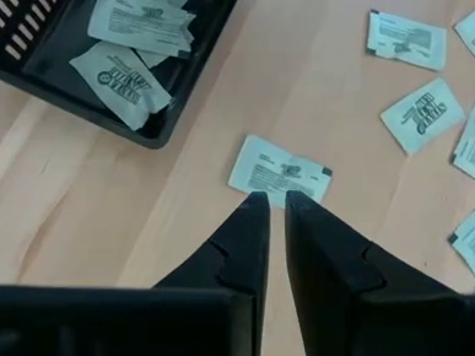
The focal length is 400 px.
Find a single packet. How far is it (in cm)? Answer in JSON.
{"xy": [281, 171], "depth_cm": 25.3}
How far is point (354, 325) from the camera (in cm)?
5.8
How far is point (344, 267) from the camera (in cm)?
6.4
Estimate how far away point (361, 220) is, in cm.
25.7
